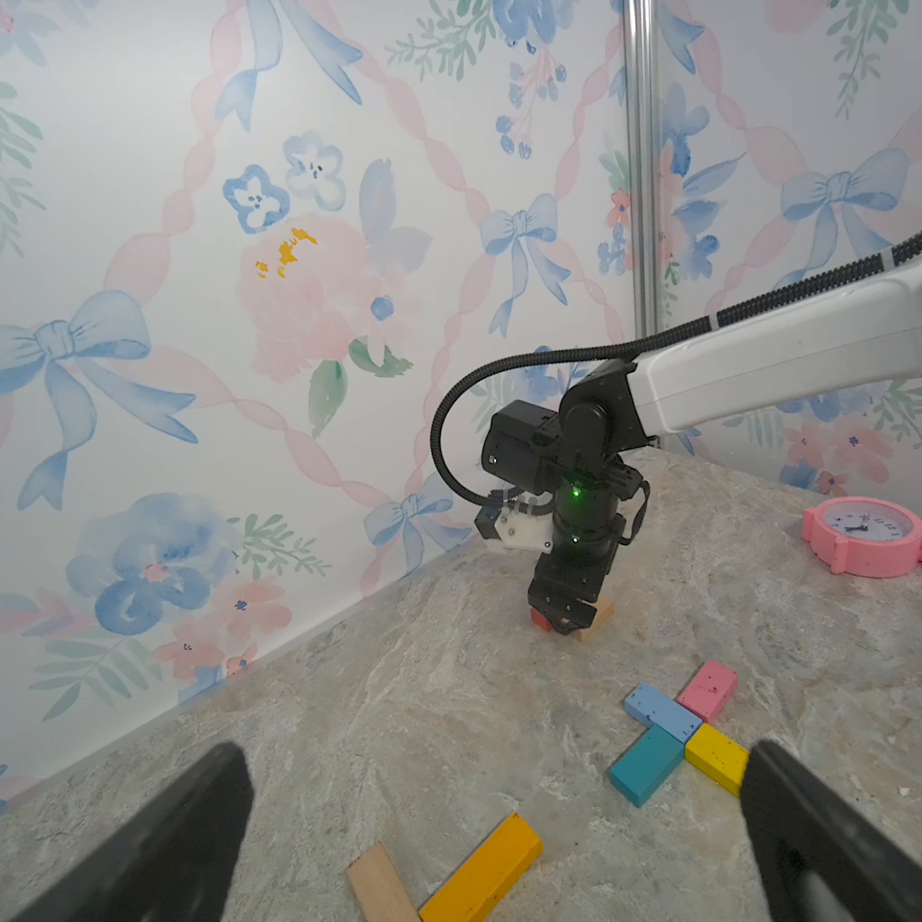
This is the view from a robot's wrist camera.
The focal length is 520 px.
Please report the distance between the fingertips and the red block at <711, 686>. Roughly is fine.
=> 436 mm
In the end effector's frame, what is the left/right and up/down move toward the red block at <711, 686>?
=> 191 mm to the right and 285 mm down
